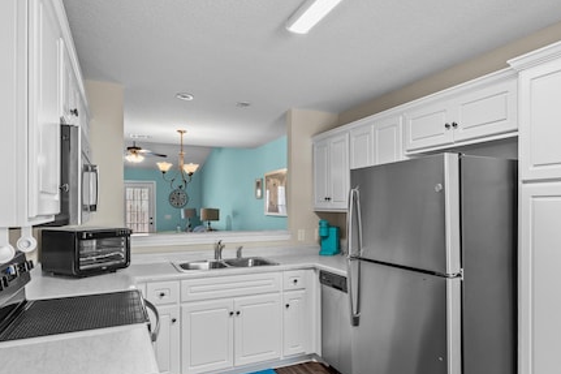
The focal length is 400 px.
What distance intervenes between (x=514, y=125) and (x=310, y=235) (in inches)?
95.8

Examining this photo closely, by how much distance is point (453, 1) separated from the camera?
1921mm

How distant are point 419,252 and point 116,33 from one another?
2116 mm

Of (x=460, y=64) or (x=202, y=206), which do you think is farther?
(x=202, y=206)

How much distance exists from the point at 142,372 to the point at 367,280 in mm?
1472

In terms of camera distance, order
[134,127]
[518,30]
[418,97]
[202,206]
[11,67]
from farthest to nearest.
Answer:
[202,206], [134,127], [418,97], [518,30], [11,67]

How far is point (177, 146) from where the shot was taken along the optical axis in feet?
26.3

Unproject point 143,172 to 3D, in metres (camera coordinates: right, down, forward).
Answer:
(-3.23, -0.33, 9.89)

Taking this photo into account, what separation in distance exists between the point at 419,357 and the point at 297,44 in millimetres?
1952

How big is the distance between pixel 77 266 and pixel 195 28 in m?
1.60

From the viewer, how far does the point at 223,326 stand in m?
3.09

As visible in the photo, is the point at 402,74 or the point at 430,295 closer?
the point at 430,295

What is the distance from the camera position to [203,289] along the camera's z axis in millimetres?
3046

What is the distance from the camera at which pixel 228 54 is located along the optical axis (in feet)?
8.92

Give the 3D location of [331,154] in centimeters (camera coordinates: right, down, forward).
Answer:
(51, -31, 382)

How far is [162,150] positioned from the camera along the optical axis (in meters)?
8.53

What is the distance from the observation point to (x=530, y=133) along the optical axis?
1.86 meters

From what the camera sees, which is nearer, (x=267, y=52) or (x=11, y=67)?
(x=11, y=67)

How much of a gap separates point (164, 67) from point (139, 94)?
2.86 feet

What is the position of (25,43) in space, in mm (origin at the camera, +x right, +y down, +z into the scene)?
(-721, -407, 1224)

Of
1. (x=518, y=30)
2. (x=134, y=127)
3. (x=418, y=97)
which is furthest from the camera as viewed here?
(x=134, y=127)

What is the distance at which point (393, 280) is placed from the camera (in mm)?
2115

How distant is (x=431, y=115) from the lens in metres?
2.66
